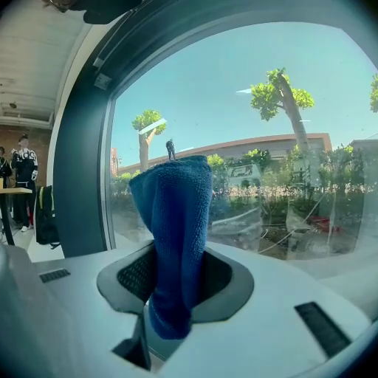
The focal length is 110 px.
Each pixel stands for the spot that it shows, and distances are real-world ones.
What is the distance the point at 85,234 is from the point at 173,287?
0.954 ft

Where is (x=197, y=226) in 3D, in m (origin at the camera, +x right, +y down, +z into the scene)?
(0.006, 0.024, 0.071)

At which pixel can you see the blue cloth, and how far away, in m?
(176, 243), 0.074 m

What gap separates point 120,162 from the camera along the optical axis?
248 millimetres

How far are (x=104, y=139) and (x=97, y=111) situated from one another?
9.1cm

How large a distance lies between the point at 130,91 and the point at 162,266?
1.268ft

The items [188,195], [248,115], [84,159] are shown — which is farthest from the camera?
[84,159]

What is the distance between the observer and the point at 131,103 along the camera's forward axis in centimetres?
22.5

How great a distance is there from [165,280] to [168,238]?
0.04 m

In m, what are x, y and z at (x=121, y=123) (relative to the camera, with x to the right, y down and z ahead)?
(-0.180, -0.180, 0.243)

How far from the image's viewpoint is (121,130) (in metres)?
0.24

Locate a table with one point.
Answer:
(15, 191)

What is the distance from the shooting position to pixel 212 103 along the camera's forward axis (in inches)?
6.08

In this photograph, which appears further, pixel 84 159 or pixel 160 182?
pixel 84 159

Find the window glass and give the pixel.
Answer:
[274,147]

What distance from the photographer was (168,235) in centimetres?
7.4

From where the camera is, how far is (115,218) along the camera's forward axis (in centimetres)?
26.5

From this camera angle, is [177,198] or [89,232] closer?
[177,198]

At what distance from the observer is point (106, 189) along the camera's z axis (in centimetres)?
25.4

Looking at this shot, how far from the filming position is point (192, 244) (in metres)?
0.07
